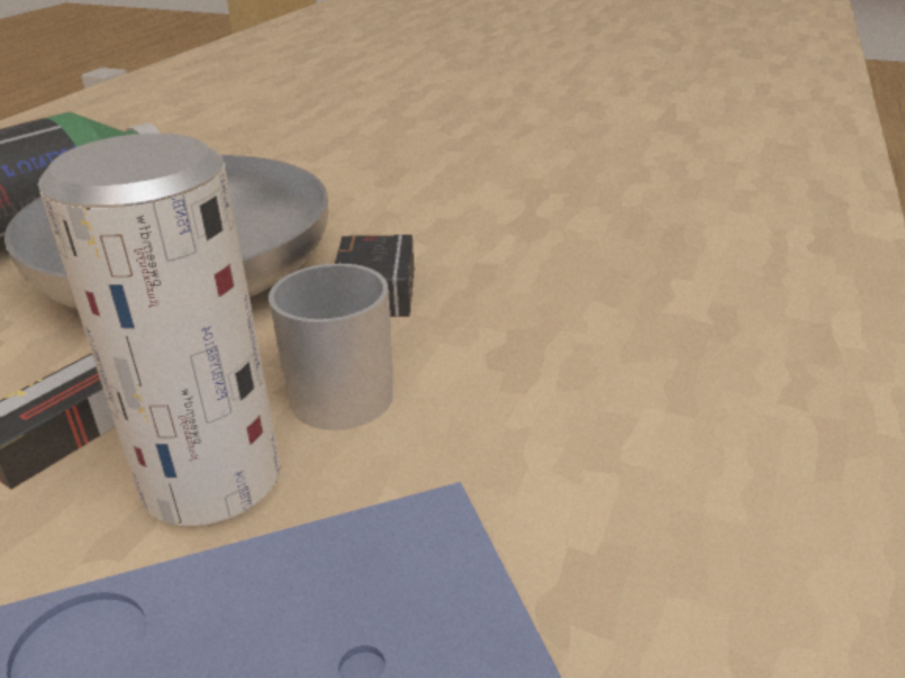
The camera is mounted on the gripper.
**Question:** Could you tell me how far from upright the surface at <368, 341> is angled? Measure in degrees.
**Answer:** Around 1°

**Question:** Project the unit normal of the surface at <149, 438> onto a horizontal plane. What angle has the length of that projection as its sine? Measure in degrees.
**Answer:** Around 90°

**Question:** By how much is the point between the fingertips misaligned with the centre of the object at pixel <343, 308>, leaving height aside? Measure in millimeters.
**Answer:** Around 199 mm

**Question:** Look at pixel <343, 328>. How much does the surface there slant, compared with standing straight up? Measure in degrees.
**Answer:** Around 1°

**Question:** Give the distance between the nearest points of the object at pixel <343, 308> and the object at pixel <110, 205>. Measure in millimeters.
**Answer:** Around 19 mm

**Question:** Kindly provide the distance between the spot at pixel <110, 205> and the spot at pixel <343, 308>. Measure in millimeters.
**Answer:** Around 147 mm

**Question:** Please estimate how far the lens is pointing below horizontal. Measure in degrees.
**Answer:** Around 33°

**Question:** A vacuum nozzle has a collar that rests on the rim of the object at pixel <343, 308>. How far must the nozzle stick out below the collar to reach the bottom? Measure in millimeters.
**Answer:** Around 52 mm

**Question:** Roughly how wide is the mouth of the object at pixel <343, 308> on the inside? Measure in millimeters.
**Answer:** Around 45 mm

